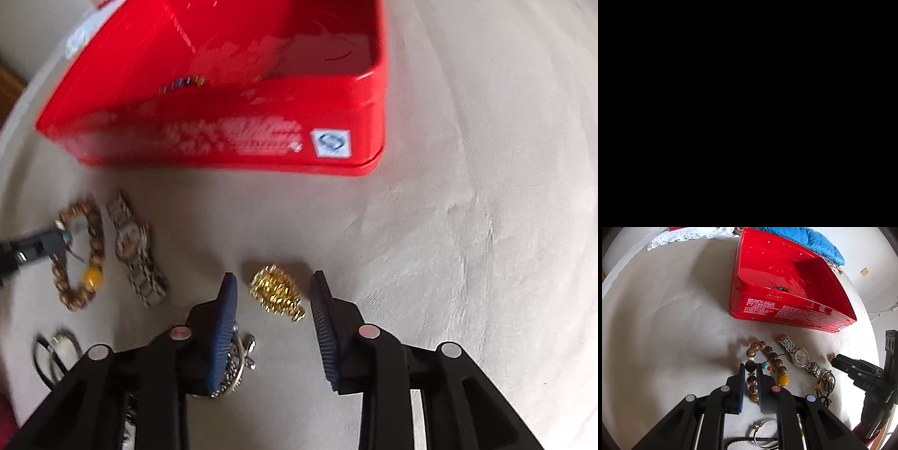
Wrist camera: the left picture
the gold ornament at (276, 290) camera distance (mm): 123
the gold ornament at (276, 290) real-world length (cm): 3.1
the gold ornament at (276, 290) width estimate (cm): 2.0
